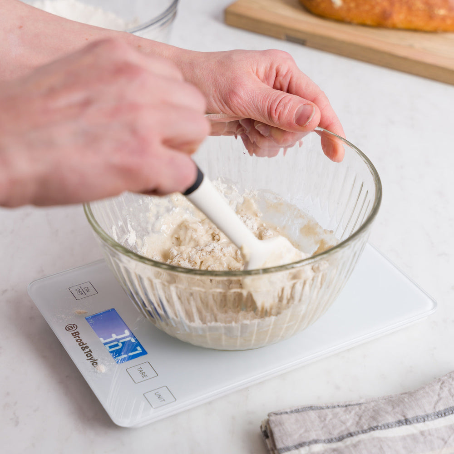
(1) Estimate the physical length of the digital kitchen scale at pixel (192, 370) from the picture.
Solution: 8.9 inches.
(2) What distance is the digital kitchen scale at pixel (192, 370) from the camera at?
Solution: 18.4 inches.
